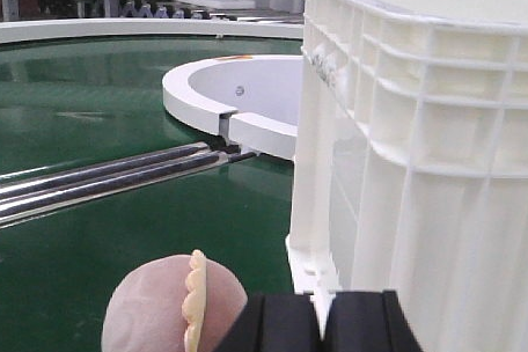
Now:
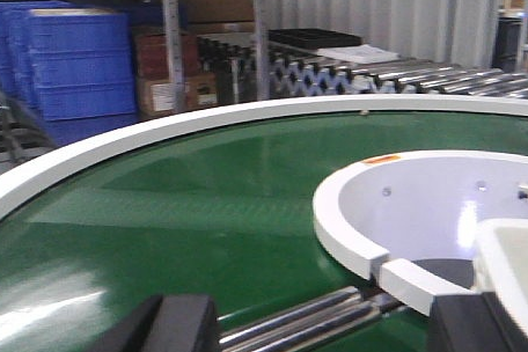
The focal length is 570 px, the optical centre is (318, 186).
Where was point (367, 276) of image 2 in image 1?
[216, 131]
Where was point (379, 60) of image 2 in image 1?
[236, 7]
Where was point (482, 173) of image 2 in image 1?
hidden
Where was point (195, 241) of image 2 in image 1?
[31, 112]
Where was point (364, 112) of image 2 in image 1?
[218, 37]
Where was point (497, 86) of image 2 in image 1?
hidden
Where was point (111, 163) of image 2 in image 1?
out of view
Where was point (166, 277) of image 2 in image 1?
out of view
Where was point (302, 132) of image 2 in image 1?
[154, 46]
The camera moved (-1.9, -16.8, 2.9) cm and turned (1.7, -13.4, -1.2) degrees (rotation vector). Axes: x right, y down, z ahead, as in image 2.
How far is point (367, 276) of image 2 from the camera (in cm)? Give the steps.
Match in image 1: (216, 131)
Lens distortion: small
With the camera's turn undone = (216, 131) rotated by (-1.7, 13.4, 1.2) degrees = (351, 148)
Parallax in y = 148 − 276 = -128 px
Pixels from centre = 148 − 186 = -38 px
Depth = (focal length × move down − pixels from centre × move ahead) / parallax = (570 × (-16.8) − (-38) × 2.9) / (-128) = (-9576 − (-110.2)) / (-128) = -9465.8 / (-128) = 74.0 cm
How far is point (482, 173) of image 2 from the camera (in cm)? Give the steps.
Match in image 1: hidden, so can't triangulate
Estimated depth ≈ 116.0 cm
